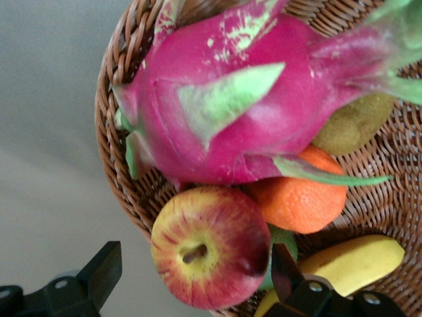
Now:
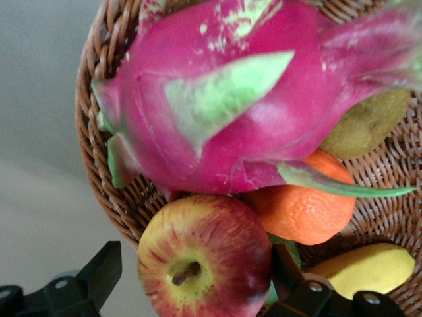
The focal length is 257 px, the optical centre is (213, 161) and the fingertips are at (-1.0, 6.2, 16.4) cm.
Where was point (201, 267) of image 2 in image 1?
[207, 248]
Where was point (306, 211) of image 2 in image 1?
[300, 201]
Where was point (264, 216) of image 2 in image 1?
[263, 206]
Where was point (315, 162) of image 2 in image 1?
[309, 157]
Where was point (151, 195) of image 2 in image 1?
[160, 188]
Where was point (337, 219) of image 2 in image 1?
[329, 209]
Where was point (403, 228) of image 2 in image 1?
[394, 221]
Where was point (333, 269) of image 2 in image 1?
[327, 257]
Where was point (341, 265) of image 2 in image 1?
[335, 254]
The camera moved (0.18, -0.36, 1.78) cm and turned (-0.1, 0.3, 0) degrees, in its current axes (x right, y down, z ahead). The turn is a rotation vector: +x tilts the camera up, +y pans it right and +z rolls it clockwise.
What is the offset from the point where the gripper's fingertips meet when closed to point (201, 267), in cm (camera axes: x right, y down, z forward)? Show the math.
Match in image 1: (207, 248)
Lens distortion: small
With the camera's turn undone = (207, 248) rotated by (0.1, -0.3, 0) degrees = (206, 248)
Disparity in y = 248 − 267 = -19 px
Pixels from centre = 248 − 161 = 87 px
Depth = (focal length × move down − pixels from centre × move ahead) / disparity = (257 × (-0.36) − 87 × 1.78) / (-19) = (-92.52 − 154.86) / (-19) = -247.38 / (-19) = 13.0 cm
Right of the camera = (x − centre x) × depth / focal length = (201 − 213) × 13.0 / 257 = -0.6 cm
Down from the camera = (y − centre y) × depth / focal length = (267 − 161) × 13.0 / 257 = 5.4 cm
From the fingertips = (right, down, depth) − fingertips = (-0.6, 5.4, 13.0) − (-1.0, 6.2, 16.4) = (0.4, -0.8, -3.4) cm
Would closing now pinch that exact spot? maybe
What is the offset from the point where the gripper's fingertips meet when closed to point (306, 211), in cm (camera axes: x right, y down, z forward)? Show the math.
Match in image 1: (300, 201)
Lens distortion: small
With the camera's turn undone = (300, 201) rotated by (0.1, -0.3, 0) degrees = (298, 200)
Disparity in y = 200 − 211 = -11 px
Pixels from centre = 200 − 161 = 39 px
Depth = (focal length × move down − pixels from centre × move ahead) / disparity = (257 × (-0.36) − 39 × 1.78) / (-11) = (-92.52 − 69.42) / (-11) = -161.94 / (-11) = 14.7 cm
Right of the camera = (x − centre x) × depth / focal length = (306 − 213) × 14.7 / 257 = 5.3 cm
Down from the camera = (y − centre y) × depth / focal length = (211 − 161) × 14.7 / 257 = 2.9 cm
From the fingertips = (right, down, depth) − fingertips = (5.3, 2.9, 14.7) − (-1.0, 6.2, 16.4) = (6.3, -3.3, -1.7) cm
Would closing now pinch that exact spot? no
